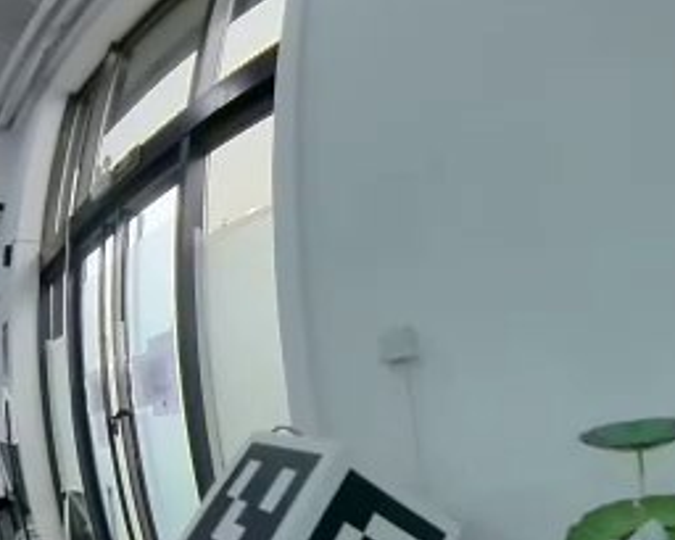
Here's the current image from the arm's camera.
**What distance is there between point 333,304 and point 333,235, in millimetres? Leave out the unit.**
187

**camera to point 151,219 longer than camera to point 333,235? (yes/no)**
Yes.

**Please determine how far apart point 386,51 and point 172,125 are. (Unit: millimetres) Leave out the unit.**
1629

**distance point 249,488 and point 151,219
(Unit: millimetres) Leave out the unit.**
2651

